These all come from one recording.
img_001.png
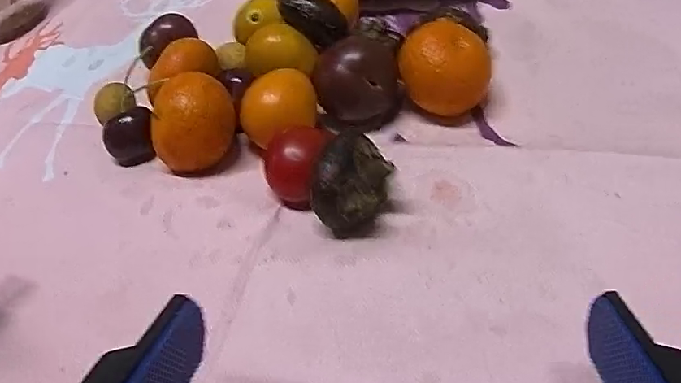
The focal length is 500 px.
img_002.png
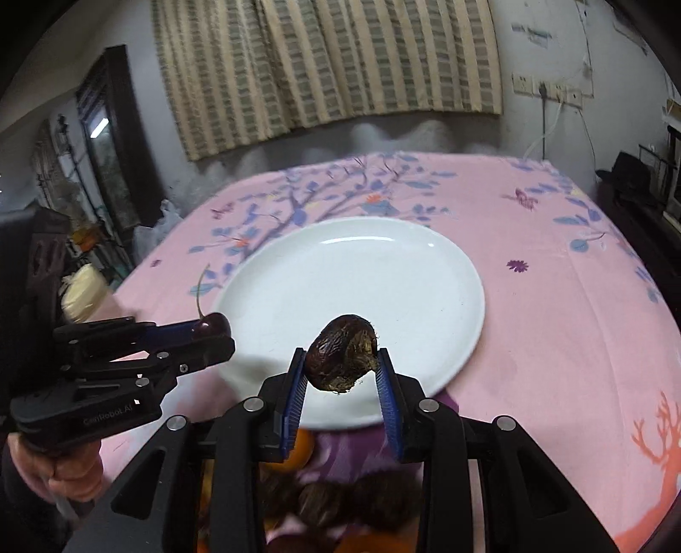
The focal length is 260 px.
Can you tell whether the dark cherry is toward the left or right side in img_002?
left
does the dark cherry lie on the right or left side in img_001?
left
